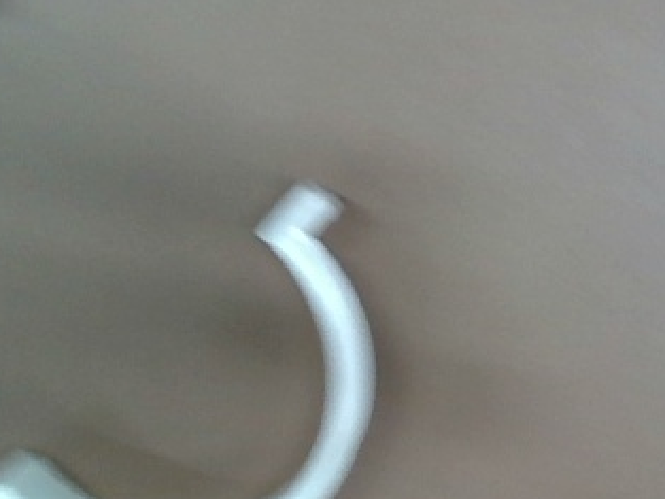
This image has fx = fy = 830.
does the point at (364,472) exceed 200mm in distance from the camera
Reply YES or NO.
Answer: YES
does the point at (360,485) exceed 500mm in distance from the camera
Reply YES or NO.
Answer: NO
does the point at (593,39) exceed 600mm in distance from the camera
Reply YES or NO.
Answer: NO
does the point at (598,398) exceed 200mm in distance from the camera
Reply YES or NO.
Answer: YES
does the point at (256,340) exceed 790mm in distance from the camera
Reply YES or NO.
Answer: NO
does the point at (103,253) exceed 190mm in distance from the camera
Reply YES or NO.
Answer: YES
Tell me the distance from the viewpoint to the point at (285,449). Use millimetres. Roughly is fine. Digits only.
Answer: 351
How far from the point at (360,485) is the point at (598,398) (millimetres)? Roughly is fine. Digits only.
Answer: 107
